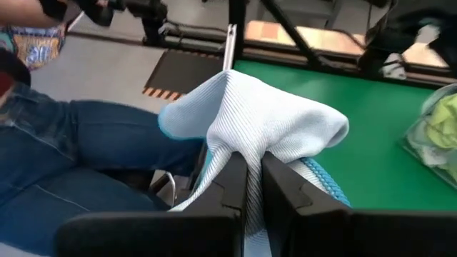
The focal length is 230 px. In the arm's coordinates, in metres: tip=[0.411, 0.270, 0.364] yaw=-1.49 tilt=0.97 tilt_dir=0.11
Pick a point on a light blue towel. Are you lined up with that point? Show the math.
Light blue towel: pixel (250, 121)
Spot straight below the gripper: below the image
Gap right in the image ≈ 0.001 m
Gap up in the image ≈ 0.017 m
Image right, in the arm's axes = (cos(yaw), sin(yaw)) = (cos(-1.49), sin(-1.49)) = (0.081, -0.997)
Image up, in the arm's axes = (-sin(yaw), cos(yaw)) = (0.997, 0.081)
Move = gap right * image right + gap up * image up = 0.001 * (0.081, -0.997) + 0.017 * (0.997, 0.081) = (0.017, 0.000) m
Goal = tip + move = (0.411, 0.270) + (0.017, 0.000) = (0.428, 0.270) m
Distance to move = sqrt(0.017^2 + 0.000^2) = 0.017 m
Lined up (within 0.02 m)? 0.017 < 0.02, so yes
